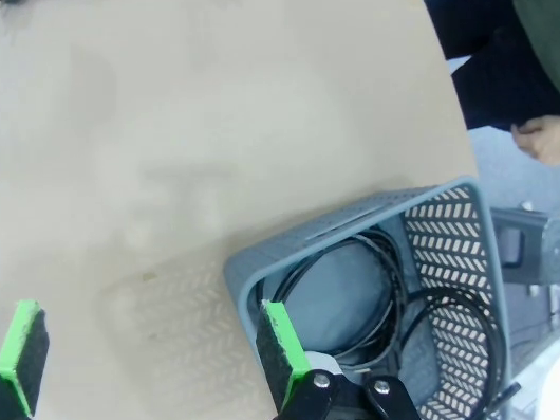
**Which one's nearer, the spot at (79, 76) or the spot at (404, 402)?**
the spot at (404, 402)

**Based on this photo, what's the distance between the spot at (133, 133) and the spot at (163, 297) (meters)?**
around 0.154 meters

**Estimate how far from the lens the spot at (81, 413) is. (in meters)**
around 0.325 meters

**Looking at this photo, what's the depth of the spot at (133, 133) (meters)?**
around 0.328 meters

